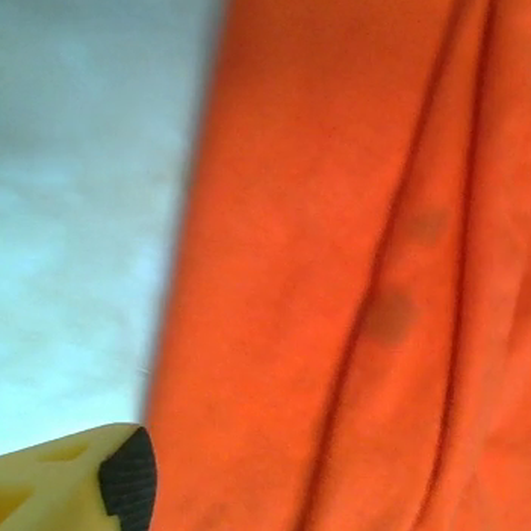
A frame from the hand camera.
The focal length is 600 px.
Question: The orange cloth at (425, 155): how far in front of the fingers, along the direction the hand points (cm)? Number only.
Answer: 11.5

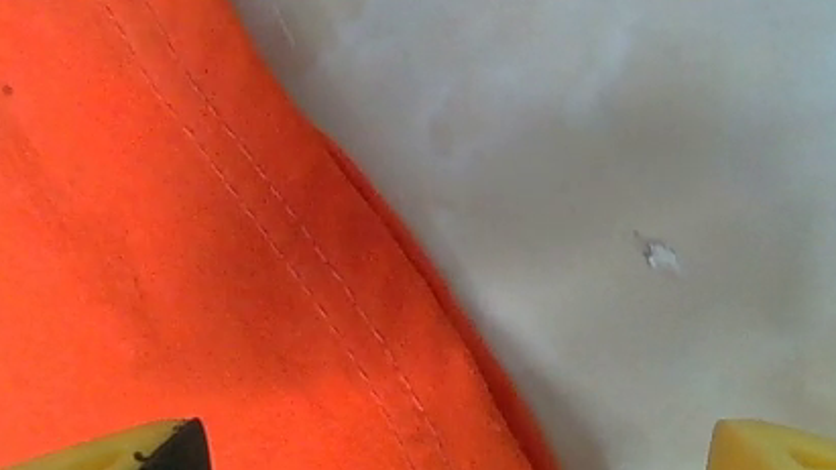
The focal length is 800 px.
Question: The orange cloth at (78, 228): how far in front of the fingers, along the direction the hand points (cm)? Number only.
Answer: 4.9

